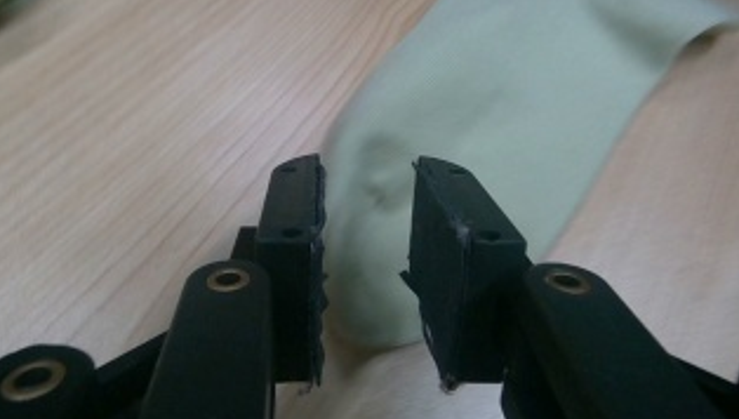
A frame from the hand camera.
[request] In this picture, how far from the camera is the spot at (229,347) in millimeters? Reply in plain English.
[reply] Relative to the camera, the spot at (229,347) sits at a depth of 59 millimetres.
[request] What distance is there between the sock seen at (528,78) and the spot at (330,358) in millimeters? Reply in plain English.
[reply] Taking depth into account, the sock seen at (528,78) and the spot at (330,358) are 103 millimetres apart.
[request] How much distance separates the camera from the spot at (234,109) in millimeters? Reply in plain English.
[reply] The spot at (234,109) sits 144 millimetres from the camera.
[request] What's the depth of the sock seen at (528,78) in this frame in millimeters? Reply in plain English.
[reply] The distance between the lens and the sock seen at (528,78) is 160 millimetres.
[request] Which has the lower depth value, the spot at (391,10) or the spot at (373,321)? Reply in plain English.
[reply] Weighing the spot at (391,10) against the spot at (373,321) for camera distance, the nearer is the spot at (373,321).
